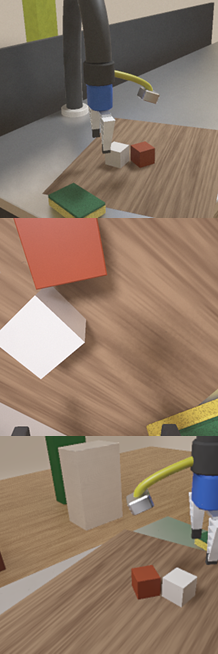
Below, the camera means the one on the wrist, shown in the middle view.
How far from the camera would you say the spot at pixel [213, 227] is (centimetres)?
15.4
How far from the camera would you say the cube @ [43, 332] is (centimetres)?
12.9
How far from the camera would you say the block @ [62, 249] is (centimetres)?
11.1
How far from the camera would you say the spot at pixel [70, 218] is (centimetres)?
10.6
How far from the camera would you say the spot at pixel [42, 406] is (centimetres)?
20.6
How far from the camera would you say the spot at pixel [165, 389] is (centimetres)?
21.0
